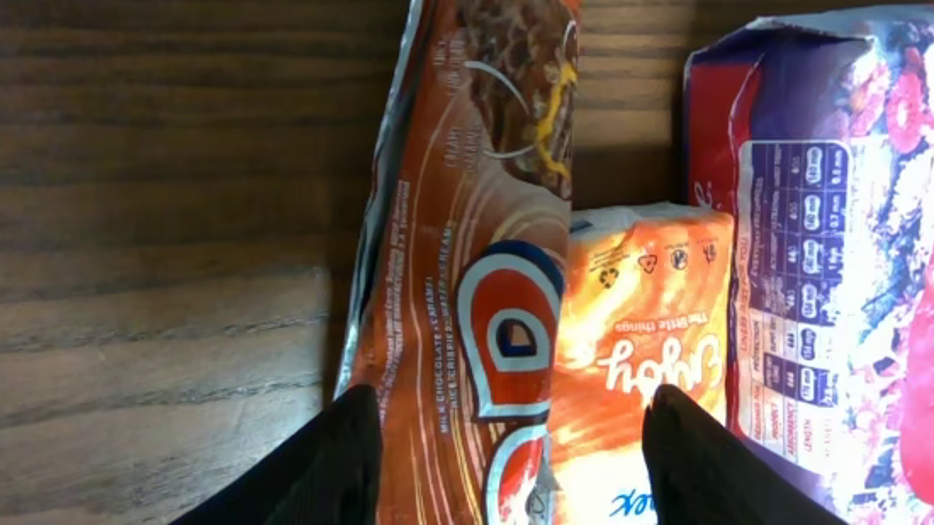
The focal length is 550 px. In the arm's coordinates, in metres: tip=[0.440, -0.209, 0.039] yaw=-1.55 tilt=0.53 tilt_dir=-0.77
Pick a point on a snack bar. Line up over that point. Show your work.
Snack bar: pixel (476, 255)
Spot straight below the gripper: (486, 393)
Gap right in the picture ≈ -0.001 m
Gap up in the picture ≈ 0.026 m
Picture right, in the arm's axes = (cos(yaw), sin(yaw)) = (cos(-1.55), sin(-1.55)) = (0.021, -1.000)
Picture up, in the arm's axes = (-sin(yaw), cos(yaw)) = (1.000, 0.021)
Move = gap right * picture right + gap up * picture up = -0.001 * (0.021, -1.000) + 0.026 * (1.000, 0.021) = (0.026, 0.002) m
Target = tip + move = (0.440, -0.209) + (0.026, 0.002) = (0.466, -0.207) m
Length of the move = sqrt(0.026^2 + 0.002^2) = 0.026 m
Lined up before moving (within 0.02 m)? 0.026 >= 0.02, so no
